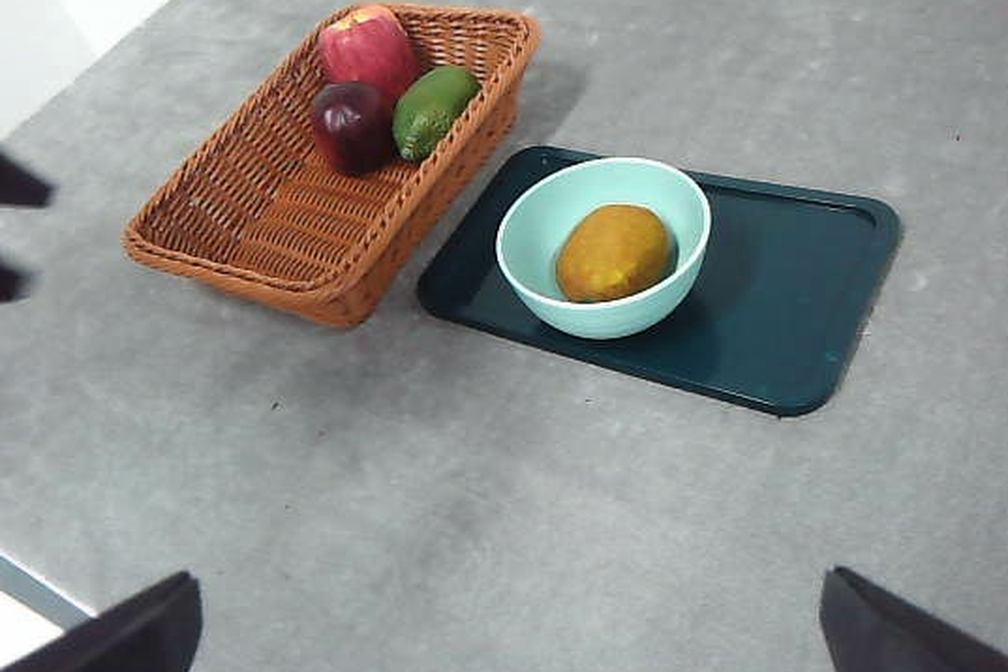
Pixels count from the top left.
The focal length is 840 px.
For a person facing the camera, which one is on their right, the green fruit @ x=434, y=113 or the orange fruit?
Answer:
the green fruit
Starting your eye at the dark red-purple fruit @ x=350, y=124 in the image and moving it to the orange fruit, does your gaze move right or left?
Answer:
right
